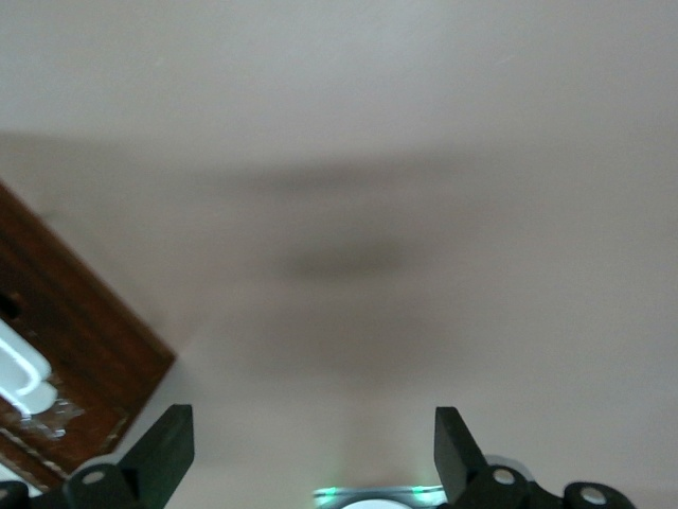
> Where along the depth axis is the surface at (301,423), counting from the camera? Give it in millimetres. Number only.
601
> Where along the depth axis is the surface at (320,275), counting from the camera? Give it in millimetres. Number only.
500
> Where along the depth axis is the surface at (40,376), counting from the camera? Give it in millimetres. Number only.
358
